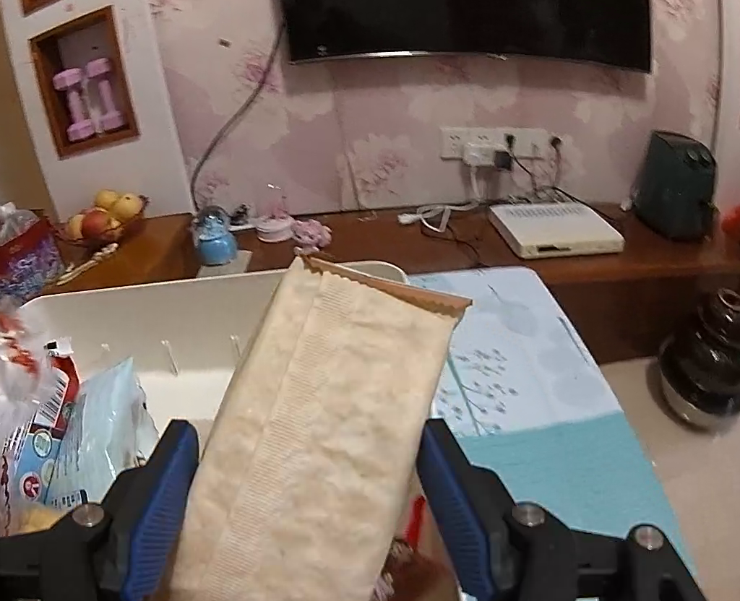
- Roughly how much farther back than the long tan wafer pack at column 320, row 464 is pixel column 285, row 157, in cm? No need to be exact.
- ~109 cm
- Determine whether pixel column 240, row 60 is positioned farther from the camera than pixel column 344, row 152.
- No
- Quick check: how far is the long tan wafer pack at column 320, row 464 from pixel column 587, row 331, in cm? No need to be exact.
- ~117 cm
